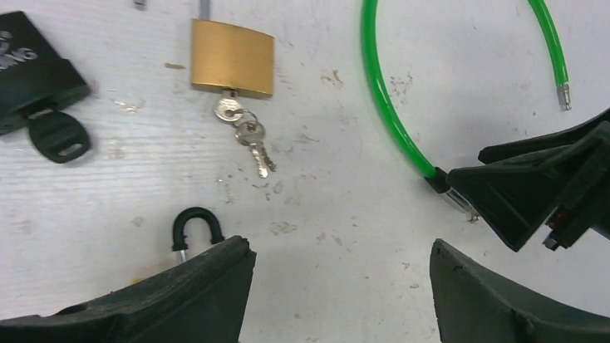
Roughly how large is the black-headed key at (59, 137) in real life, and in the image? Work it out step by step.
Physical size ~ 2.9 cm
Opposite edges: (47, 113), (71, 160)
Size in the image = sqrt((71 - 47)**2 + (160 - 113)**2) = 53 px
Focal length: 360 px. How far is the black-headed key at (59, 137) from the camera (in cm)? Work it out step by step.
Distance from the camera = focal length * physical size / size in the image = 360 * 2.9 / 53 = 19.7 cm
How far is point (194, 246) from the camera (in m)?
0.26
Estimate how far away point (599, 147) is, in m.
0.20
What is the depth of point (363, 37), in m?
0.32
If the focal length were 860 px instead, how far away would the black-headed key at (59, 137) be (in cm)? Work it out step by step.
Distance from the camera = focal length * physical size / size in the image = 860 * 2.9 / 53 = 47.1 cm
